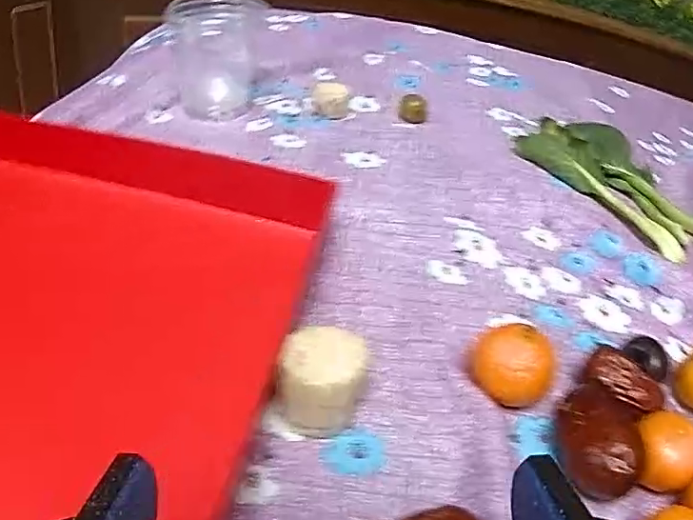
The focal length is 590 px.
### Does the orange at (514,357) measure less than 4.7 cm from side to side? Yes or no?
Yes.

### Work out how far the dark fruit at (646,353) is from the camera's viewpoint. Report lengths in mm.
Roughly 249 mm.

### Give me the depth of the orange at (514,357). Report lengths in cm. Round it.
Roughly 23 cm.

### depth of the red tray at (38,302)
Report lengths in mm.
Roughly 244 mm.

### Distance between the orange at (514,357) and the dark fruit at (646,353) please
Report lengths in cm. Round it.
Roughly 8 cm.

